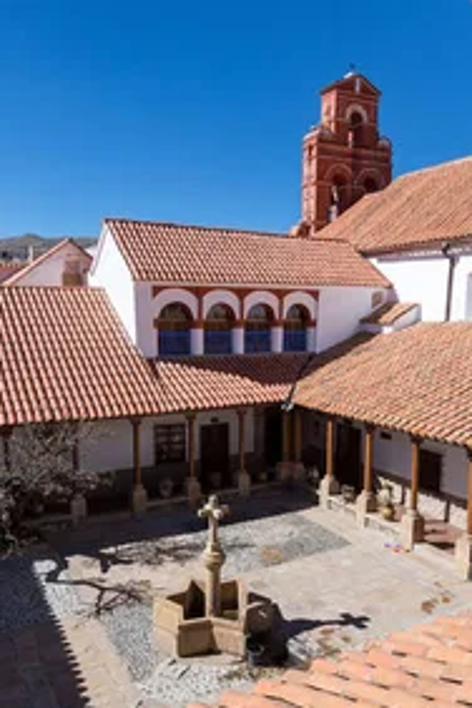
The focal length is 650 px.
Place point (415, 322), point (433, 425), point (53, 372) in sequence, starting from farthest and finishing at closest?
1. point (415, 322)
2. point (53, 372)
3. point (433, 425)

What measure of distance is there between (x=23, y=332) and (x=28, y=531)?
185 inches

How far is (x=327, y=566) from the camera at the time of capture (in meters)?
11.6

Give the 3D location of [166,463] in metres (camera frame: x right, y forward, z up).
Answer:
(-1.71, 15.86, -2.72)

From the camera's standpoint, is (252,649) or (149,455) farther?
(149,455)

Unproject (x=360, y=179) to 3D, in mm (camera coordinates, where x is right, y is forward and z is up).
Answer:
(4214, 22883, 5883)

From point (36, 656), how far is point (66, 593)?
6.07ft

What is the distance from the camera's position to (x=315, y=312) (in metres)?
17.8

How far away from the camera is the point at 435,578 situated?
36.7 ft

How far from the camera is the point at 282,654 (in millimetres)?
8645

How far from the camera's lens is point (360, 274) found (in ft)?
59.7

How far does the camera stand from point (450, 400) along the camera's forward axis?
12.1 meters

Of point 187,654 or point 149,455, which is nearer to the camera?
point 187,654

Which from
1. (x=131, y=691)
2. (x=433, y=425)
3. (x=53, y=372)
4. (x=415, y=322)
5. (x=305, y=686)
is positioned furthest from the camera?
(x=415, y=322)

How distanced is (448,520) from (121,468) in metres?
7.36

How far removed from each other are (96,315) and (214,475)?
16.4 feet

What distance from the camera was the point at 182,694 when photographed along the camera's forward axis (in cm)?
773

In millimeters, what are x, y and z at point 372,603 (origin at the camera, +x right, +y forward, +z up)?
(2159, 10215, -3992)

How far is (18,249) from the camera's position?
7727 cm

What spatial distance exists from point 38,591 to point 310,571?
15.2 feet

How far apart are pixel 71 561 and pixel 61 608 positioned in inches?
73.1

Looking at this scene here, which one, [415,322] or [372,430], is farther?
[415,322]

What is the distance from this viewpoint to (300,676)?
15.4 ft
